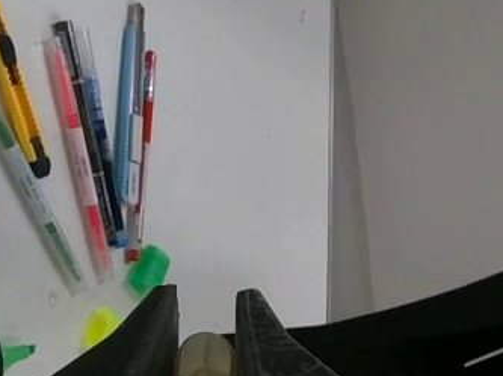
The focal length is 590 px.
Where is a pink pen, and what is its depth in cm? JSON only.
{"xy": [77, 157], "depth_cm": 35.9}
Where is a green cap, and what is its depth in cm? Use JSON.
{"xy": [147, 266], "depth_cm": 41.4}
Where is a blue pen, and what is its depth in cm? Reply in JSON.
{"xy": [126, 104], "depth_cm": 39.9}
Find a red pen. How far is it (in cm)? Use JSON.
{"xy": [142, 150], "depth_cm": 41.3}
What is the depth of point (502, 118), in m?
0.766
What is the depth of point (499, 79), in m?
0.768
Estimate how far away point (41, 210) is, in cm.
33.2
